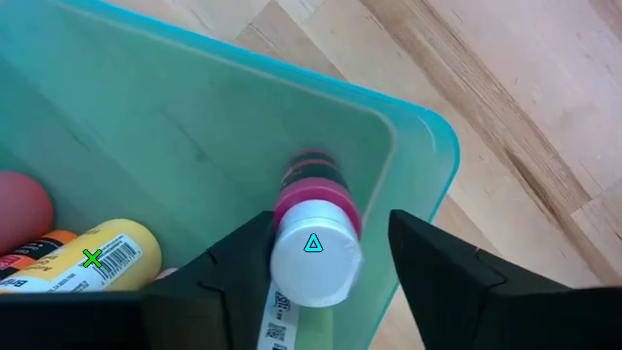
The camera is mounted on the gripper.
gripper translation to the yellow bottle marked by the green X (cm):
12 to the left, 4 down and 4 forward
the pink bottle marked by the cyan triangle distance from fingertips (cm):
2
